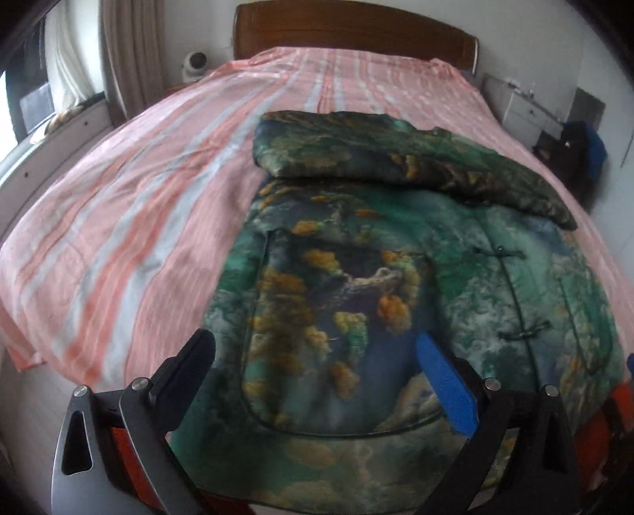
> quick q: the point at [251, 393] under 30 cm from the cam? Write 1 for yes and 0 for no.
1
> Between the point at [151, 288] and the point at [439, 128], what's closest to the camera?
point at [151, 288]
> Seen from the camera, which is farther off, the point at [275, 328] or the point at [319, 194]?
point at [319, 194]
